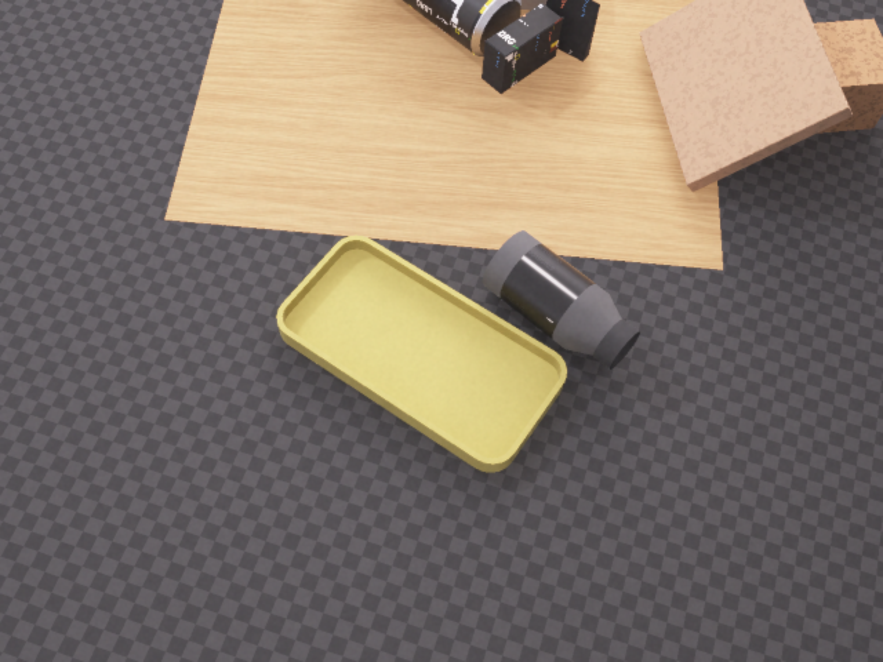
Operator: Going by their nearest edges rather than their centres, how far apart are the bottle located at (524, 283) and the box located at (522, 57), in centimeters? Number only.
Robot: 14
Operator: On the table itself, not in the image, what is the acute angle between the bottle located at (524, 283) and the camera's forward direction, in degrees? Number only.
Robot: 51
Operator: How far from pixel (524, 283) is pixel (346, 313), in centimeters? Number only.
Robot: 12
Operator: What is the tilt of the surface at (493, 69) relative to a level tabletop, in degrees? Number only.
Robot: 90
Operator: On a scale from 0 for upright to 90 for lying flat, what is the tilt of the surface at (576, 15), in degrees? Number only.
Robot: 10
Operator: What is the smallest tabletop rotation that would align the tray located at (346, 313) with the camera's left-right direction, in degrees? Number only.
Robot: 35
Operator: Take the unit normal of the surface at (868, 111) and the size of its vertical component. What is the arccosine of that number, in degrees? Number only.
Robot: 90
